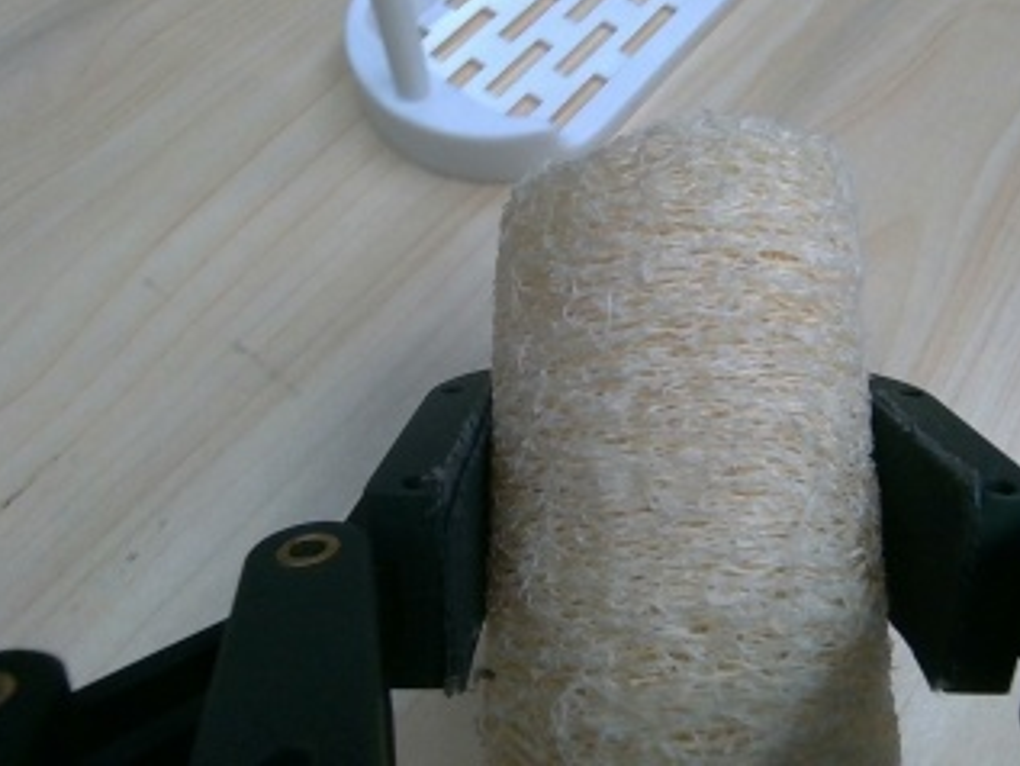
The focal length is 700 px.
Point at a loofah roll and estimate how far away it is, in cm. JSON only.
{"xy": [690, 648], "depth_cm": 6.3}
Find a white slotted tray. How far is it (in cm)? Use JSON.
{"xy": [513, 75], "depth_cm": 17.4}
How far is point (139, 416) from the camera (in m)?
0.14
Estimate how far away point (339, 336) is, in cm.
14.7
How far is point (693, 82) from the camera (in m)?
0.18
